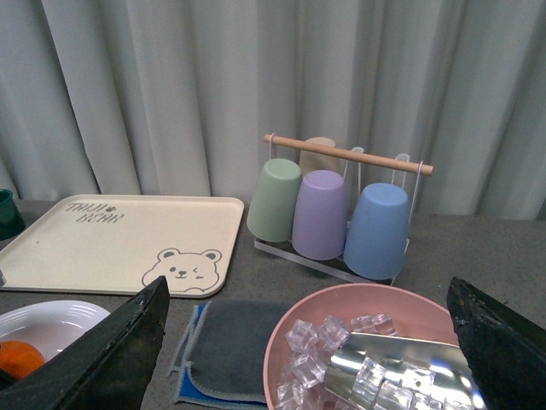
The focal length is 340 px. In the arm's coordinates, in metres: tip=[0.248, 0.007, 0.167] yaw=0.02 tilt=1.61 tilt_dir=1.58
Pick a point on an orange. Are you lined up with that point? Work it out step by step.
Orange: pixel (19, 360)
Going straight down, the gripper lands: below the picture
Offset right in the picture ≈ -0.264 m
Offset up in the picture ≈ 0.146 m
Picture right, in the arm's axes = (cos(yaw), sin(yaw)) = (cos(0.02), sin(0.02)) = (1.000, 0.020)
Picture up, in the arm's axes = (-sin(yaw), cos(yaw)) = (-0.020, 1.000)
Move = offset right * picture right + offset up * picture up = -0.264 * (1.000, 0.020) + 0.146 * (-0.020, 1.000) = (-0.267, 0.141) m
Goal = tip + move = (0.248, 0.007) + (-0.267, 0.141) = (-0.019, 0.148) m
Length of the move = sqrt((-0.267)^2 + 0.141^2) = 0.302 m
Lined up (within 0.02 m)? 0.302 >= 0.02, so no
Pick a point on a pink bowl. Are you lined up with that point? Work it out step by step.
Pink bowl: pixel (333, 312)
Going straight down, the gripper lands: below the picture
Offset right in the picture ≈ 0.050 m
Offset up in the picture ≈ 0.187 m
Picture right, in the arm's axes = (cos(yaw), sin(yaw)) = (cos(0.02), sin(0.02)) = (1.000, 0.020)
Picture up, in the arm's axes = (-sin(yaw), cos(yaw)) = (-0.020, 1.000)
Move = offset right * picture right + offset up * picture up = 0.050 * (1.000, 0.020) + 0.187 * (-0.020, 1.000) = (0.046, 0.188) m
Goal = tip + move = (0.248, 0.007) + (0.046, 0.188) = (0.294, 0.195) m
Length of the move = sqrt(0.046^2 + 0.188^2) = 0.194 m
Lined up (within 0.02 m)? 0.194 >= 0.02, so no
